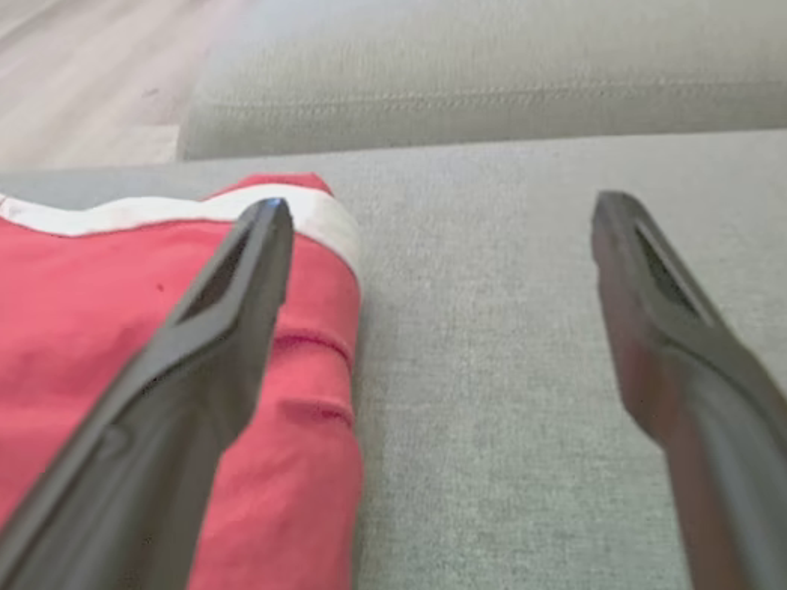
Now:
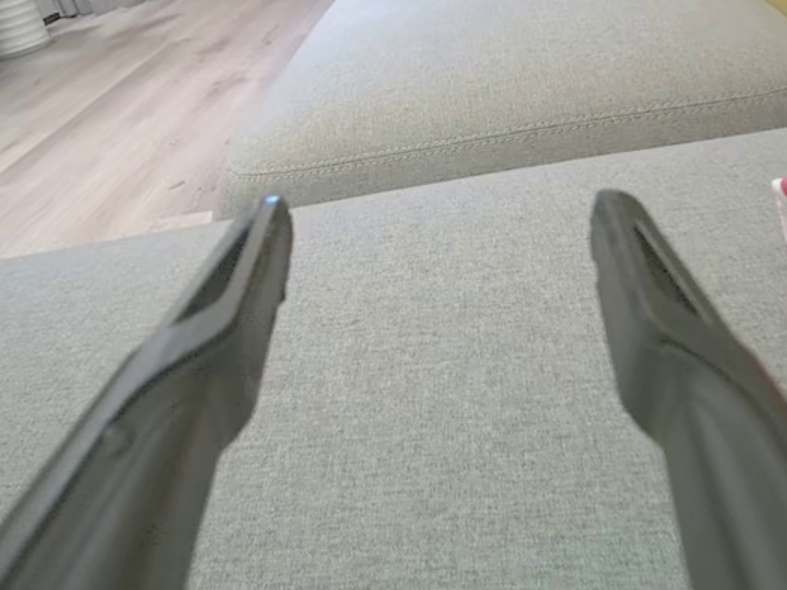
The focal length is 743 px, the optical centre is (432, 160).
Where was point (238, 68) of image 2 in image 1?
out of view
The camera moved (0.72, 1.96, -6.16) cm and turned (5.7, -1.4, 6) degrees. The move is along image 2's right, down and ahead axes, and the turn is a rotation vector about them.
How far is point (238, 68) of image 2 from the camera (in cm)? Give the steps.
In image 1: out of view, so can't triangulate
Depth by eye ≈ 225.2 cm
